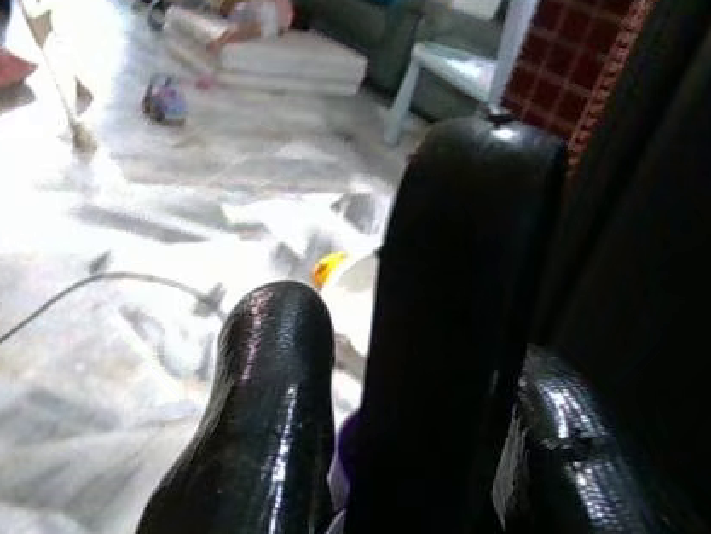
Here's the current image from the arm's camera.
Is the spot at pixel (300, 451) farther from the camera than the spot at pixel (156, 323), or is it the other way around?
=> The spot at pixel (156, 323)
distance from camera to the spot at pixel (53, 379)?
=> Approximately 1.278 meters
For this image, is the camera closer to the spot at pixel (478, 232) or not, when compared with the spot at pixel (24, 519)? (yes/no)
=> Yes
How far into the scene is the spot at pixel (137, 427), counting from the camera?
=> Approximately 1.231 meters
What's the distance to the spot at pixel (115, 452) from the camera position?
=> Approximately 1.166 meters
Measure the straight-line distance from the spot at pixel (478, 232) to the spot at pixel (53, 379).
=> Approximately 1.363 meters
